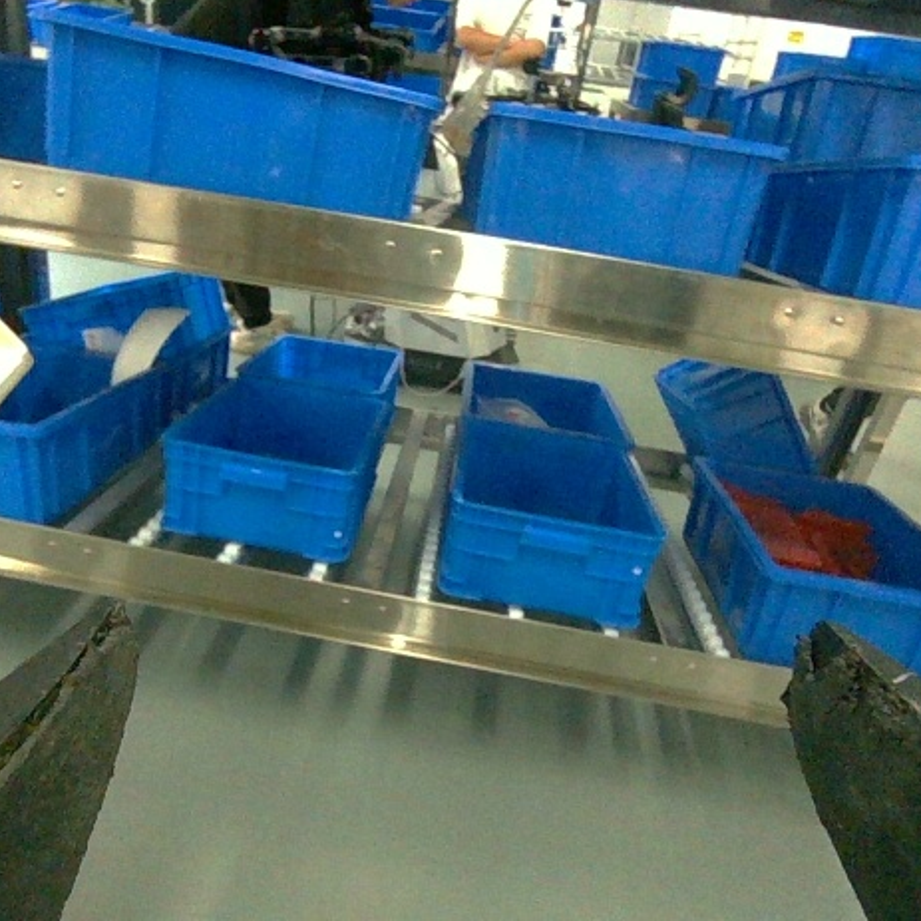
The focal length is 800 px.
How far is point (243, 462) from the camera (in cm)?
124.0
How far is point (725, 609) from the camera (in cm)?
130.1
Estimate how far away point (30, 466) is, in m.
1.216
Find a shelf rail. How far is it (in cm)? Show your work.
Pixel: (337, 603)
Edges: (329, 638), (339, 585)
Apparent size = √((339 − 329)² + (638 − 585)²) = 54 px
True size ≈ 8.4 cm
Depth = focal length × true size / apparent size = 800 × 8.4 / 54 = 124.4 cm
